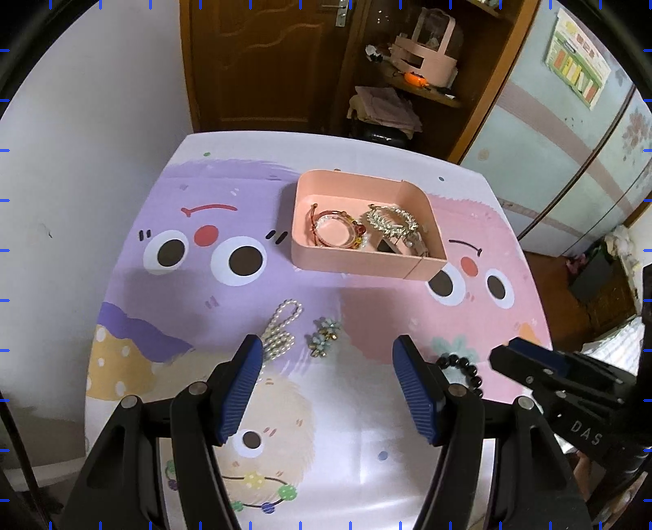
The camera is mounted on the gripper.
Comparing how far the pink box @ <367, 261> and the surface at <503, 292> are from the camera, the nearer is the pink box @ <367, 261>.
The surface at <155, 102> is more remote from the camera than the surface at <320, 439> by 0.534m.
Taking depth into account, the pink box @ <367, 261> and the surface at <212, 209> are 0.214m apart.
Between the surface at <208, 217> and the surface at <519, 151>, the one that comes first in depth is the surface at <208, 217>.
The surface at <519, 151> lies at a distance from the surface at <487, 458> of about 1.072m.
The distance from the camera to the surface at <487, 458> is 0.194m.
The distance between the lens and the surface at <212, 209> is 0.306m.
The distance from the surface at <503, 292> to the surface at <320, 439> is 0.326m.
